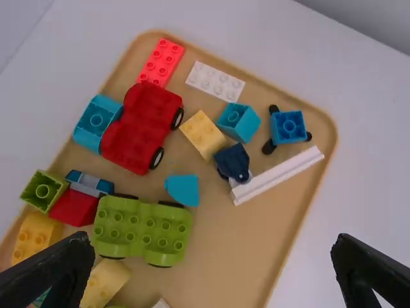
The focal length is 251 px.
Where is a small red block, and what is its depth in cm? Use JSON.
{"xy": [160, 63], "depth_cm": 29.7}
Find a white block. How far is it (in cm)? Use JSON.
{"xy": [215, 81], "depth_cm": 29.4}
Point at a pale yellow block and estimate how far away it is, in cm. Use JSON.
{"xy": [105, 283], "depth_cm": 24.0}
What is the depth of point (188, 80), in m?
0.29
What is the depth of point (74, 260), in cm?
8.3
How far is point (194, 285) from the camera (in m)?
0.26
